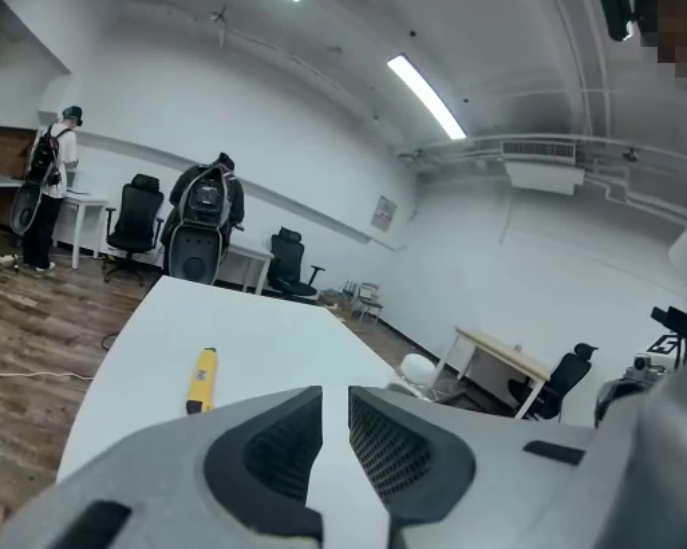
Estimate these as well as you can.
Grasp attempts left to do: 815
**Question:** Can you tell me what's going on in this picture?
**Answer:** A gripper is held over a white table with a yellow and black handheld tool lying on it. Behind it is a white-walled room with a wood-look floor, desks and black office chairs. Two people wearing gear on their backs stand by the desks along the wall.

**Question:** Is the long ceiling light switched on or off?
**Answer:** Switched on.

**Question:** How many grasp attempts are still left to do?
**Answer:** There are 815 grasp attempts left to do.

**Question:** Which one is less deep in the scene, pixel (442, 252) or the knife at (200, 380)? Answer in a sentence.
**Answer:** Looking at pixel (442, 252) and the knife at (200, 380), what sits nearer the lens is the knife at (200, 380).

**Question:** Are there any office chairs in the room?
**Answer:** Yes, there are several black office chairs.

